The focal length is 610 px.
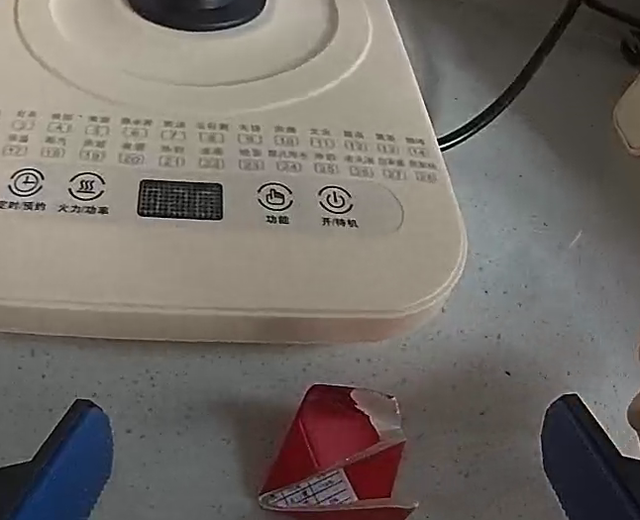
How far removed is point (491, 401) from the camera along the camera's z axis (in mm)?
183

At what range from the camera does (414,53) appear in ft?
0.92

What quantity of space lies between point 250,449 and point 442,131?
6.17 inches

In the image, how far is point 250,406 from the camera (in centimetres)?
16.4

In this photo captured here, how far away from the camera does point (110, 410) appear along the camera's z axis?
0.503 ft

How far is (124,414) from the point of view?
6.04 inches

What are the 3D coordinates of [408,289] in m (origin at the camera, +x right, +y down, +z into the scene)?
(0.024, 0.008, 0.164)

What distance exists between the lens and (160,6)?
0.21 metres

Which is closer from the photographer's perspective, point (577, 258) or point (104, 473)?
point (104, 473)

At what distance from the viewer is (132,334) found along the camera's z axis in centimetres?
15.1

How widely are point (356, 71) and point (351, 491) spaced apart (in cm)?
14.6

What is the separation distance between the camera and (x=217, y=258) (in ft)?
0.51

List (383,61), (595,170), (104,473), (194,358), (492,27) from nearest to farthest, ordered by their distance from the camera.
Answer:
1. (104,473)
2. (194,358)
3. (383,61)
4. (595,170)
5. (492,27)

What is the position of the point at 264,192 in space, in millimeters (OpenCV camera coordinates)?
(-16, -19, 173)

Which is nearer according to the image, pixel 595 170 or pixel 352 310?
pixel 352 310

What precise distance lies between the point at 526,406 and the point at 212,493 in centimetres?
10.2

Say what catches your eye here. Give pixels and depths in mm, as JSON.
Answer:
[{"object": "red folded carton scrap", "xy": [340, 465], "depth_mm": 143}]

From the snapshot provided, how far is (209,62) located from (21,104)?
66 mm
